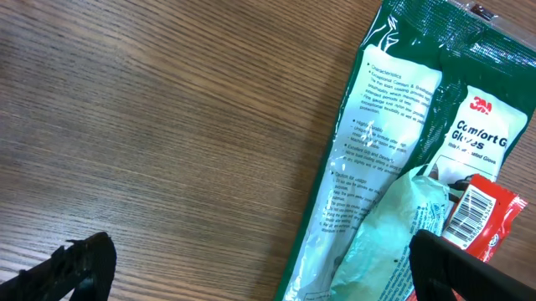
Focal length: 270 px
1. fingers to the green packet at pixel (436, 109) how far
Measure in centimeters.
14.0
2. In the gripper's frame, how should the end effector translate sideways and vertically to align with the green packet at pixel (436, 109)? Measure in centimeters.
10.5 to the right; 2.2 up
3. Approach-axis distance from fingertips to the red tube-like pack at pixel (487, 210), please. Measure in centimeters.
4.5
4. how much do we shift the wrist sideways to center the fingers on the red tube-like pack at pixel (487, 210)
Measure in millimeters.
118 to the right
